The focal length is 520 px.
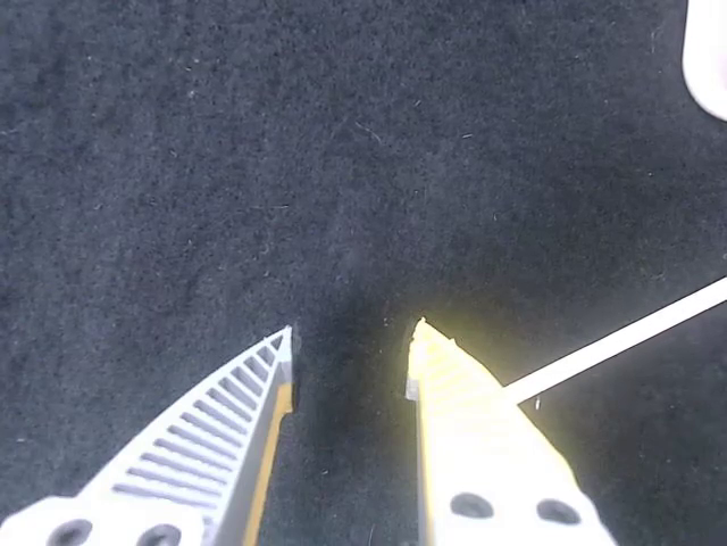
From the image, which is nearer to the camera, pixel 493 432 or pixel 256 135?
pixel 493 432

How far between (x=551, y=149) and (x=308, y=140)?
0.07 m

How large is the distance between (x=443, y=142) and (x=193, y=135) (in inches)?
2.92

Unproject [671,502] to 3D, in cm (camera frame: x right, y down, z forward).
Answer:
(9.7, 7.1, 15.6)

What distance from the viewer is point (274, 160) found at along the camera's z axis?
152 millimetres

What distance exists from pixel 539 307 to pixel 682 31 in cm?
10.3

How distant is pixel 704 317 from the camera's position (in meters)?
0.16

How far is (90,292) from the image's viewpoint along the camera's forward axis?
0.475ft

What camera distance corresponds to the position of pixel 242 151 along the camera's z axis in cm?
15.2

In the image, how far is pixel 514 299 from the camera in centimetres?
15.6

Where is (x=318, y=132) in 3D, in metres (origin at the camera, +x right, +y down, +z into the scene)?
(-0.010, -0.040, 0.154)

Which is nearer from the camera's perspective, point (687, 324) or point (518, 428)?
point (518, 428)

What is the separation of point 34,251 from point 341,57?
4.11 inches

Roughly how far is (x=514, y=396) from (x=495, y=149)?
7.4cm

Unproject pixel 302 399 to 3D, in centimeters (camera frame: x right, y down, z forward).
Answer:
(-1.4, 3.8, 14.9)

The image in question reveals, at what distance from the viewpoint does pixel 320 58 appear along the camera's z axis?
0.512ft

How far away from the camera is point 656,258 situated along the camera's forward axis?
0.16 m

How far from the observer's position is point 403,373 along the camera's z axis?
15.1 cm

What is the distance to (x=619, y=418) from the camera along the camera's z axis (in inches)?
6.17

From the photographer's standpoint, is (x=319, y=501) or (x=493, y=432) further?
(x=319, y=501)
